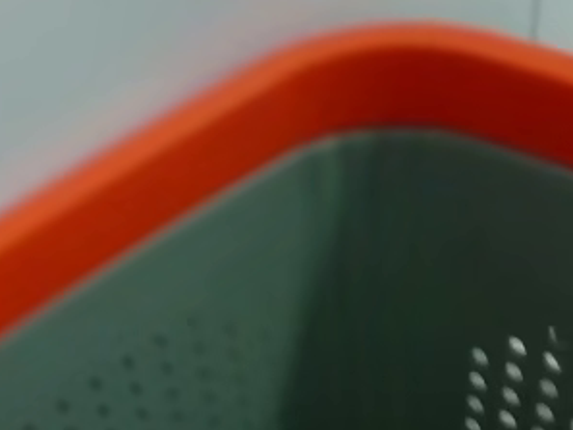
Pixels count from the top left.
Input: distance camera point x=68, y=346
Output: Around 26.8 cm
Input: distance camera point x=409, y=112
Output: Around 28.9 cm
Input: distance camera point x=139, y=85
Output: Around 26.5 cm
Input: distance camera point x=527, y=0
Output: Around 36.7 cm
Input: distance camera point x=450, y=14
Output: Around 34.0 cm
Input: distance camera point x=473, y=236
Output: Around 30.2 cm
